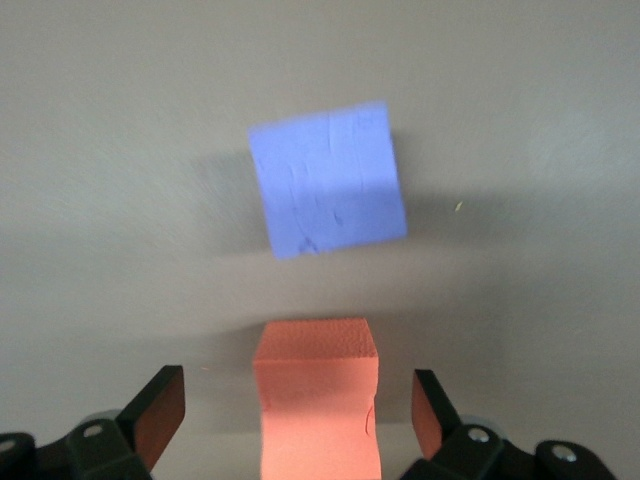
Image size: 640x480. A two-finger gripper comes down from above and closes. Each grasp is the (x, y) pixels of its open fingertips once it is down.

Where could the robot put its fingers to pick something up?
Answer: [[247, 201], [406, 170]]

